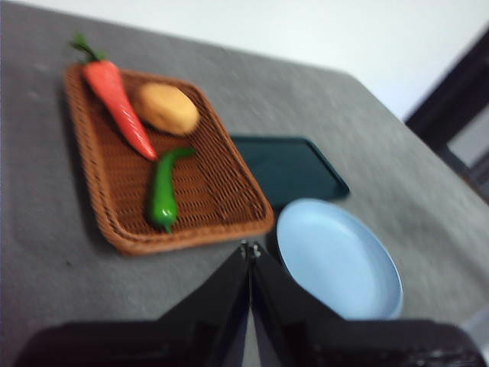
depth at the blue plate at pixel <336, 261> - 50 cm
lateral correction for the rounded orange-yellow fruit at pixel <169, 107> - Left
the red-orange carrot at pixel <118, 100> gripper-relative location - Left 16 cm, up 2 cm, forward 34 cm
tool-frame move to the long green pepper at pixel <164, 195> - Left 10 cm, down 8 cm, forward 25 cm
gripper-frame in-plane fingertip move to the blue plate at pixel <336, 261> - Right 12 cm, down 21 cm
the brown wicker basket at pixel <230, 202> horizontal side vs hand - Left
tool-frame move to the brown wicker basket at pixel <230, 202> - Left 3 cm, down 11 cm, forward 30 cm
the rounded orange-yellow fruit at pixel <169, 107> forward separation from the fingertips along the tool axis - 37 cm
